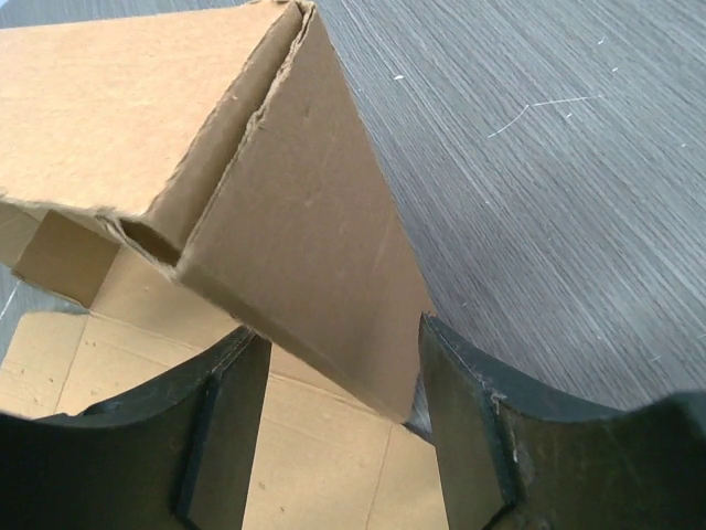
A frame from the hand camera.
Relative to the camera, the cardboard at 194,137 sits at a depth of 7 cm.
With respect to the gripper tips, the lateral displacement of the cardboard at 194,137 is 2 cm left.
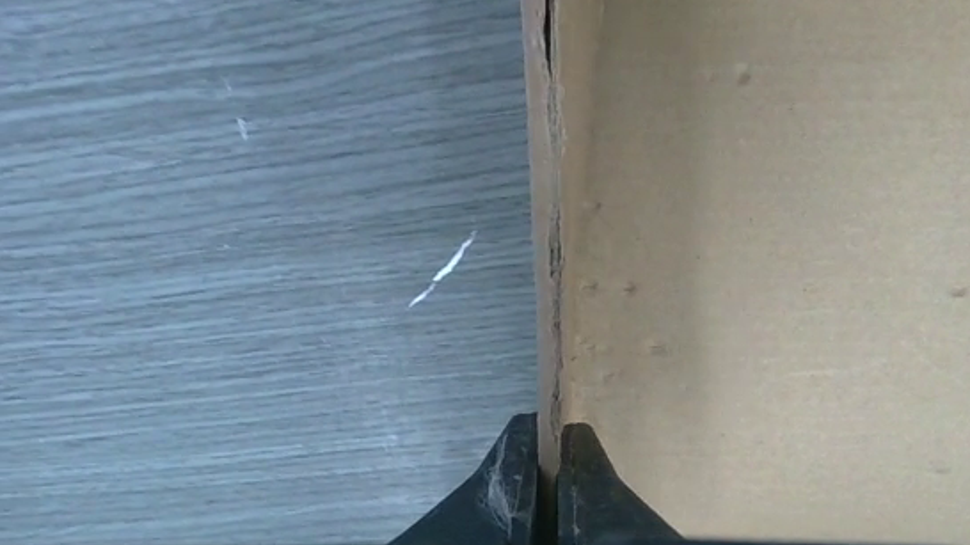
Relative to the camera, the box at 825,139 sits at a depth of 15 cm.
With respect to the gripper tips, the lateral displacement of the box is 6 cm right.
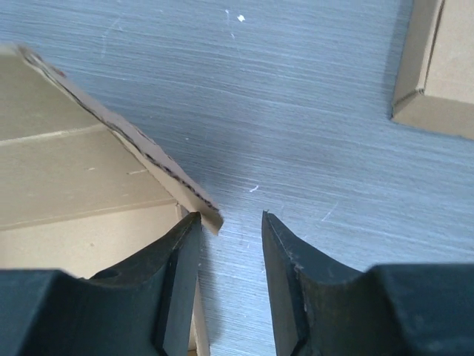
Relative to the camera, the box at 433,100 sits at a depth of 28 cm.
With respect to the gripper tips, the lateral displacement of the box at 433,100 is 20 cm right.
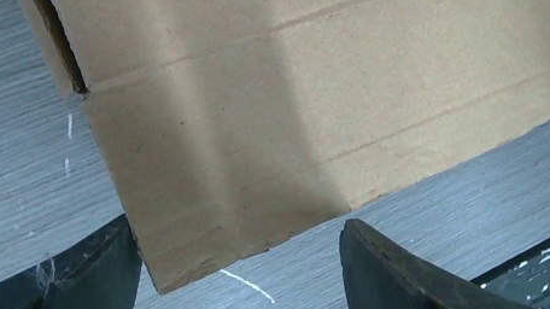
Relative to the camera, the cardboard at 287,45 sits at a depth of 12 cm.
